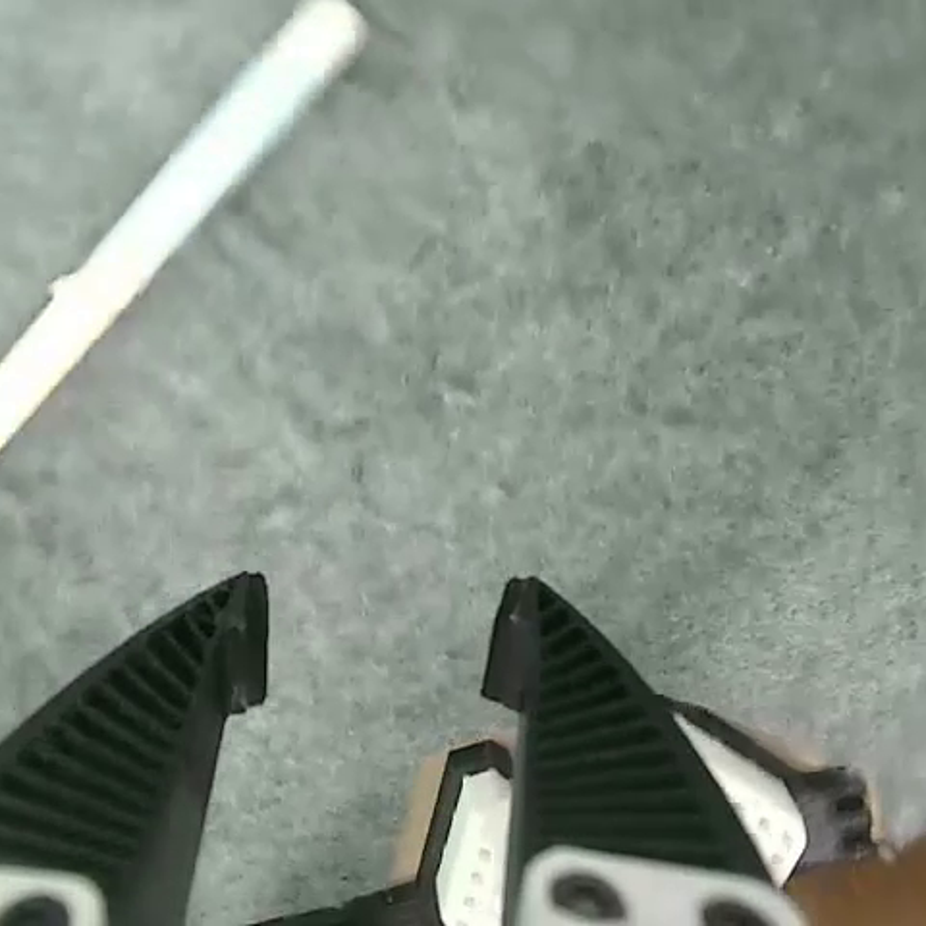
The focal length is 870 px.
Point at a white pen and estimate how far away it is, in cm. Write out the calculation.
Position in the image: (141, 244)
Opposite edges: (110, 230), (156, 271)
Span in pixels = √((156 - 110)² + (271 - 230)²) = 62 px
Actual span ≈ 1.3 cm
Distance from the camera = focal length × actual span / span in pixels = 870 × 1.3 / 62 = 18.2 cm
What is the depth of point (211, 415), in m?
0.21
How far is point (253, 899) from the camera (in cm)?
28.2
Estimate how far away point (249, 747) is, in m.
0.26
